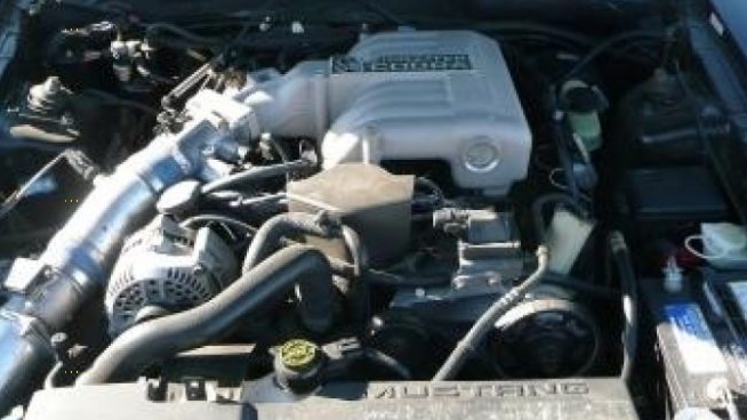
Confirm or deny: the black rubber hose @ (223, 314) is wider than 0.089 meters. no
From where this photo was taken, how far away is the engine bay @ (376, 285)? The depth at the engine bay @ (376, 285) is 1.78 meters.
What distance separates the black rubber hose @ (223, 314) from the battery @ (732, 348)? Between the black rubber hose @ (223, 314) and the battery @ (732, 348), the distance is 0.64 meters.
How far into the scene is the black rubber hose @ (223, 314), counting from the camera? From the lens, the black rubber hose @ (223, 314) is about 1.60 meters away.
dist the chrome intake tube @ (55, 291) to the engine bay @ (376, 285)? A string stretched from the chrome intake tube @ (55, 291) to the engine bay @ (376, 285) would measure 0.43 meters.
